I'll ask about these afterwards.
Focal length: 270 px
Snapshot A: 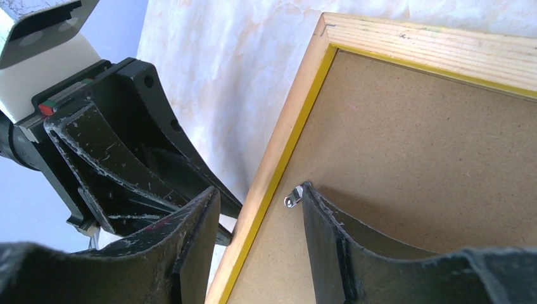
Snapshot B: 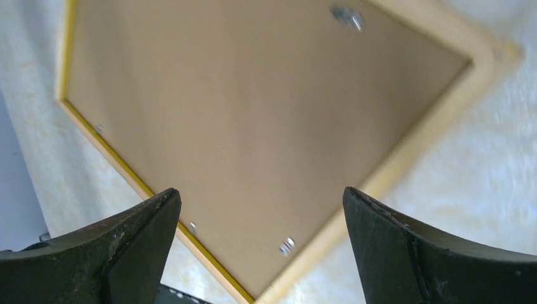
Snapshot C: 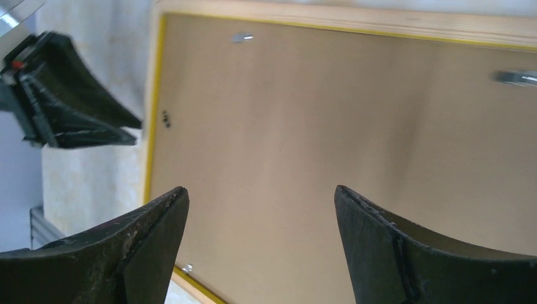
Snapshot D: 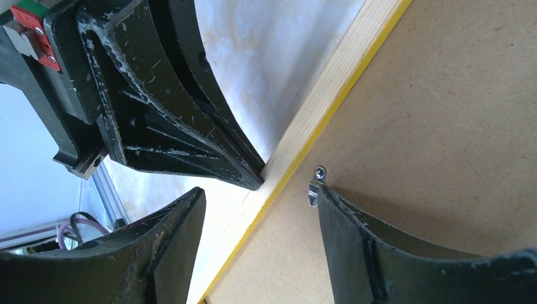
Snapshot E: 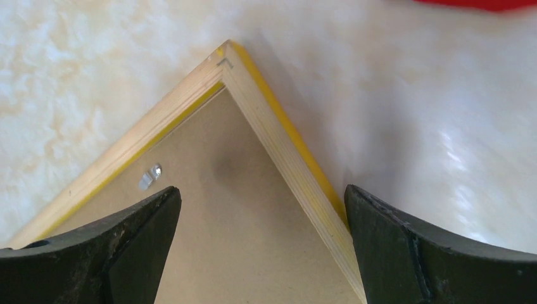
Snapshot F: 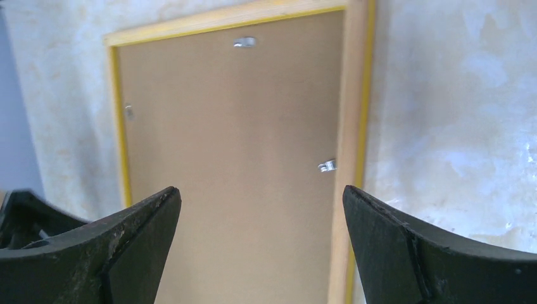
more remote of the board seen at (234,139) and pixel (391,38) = The board seen at (234,139)
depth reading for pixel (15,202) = 33 cm
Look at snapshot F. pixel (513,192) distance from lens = 17 cm
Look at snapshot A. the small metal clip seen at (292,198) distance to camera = 16 cm
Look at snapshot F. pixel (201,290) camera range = 36 cm
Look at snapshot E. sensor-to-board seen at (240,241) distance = 18 cm
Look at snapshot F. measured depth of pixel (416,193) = 20 cm
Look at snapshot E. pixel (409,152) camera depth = 14 cm
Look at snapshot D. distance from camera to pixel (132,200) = 40 cm
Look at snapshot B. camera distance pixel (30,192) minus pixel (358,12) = 45 cm
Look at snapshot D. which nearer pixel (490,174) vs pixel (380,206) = Pixel (490,174)
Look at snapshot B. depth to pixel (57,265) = 6 cm
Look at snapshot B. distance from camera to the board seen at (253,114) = 27 cm
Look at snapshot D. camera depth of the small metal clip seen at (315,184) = 15 cm
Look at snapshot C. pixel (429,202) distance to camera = 20 cm
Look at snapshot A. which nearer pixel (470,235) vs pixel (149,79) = Pixel (470,235)
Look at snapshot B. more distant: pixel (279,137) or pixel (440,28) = Pixel (279,137)
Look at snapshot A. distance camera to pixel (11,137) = 16 cm
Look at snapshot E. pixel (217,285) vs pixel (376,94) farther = Pixel (217,285)
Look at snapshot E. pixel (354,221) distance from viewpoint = 13 cm
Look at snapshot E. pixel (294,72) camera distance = 15 cm
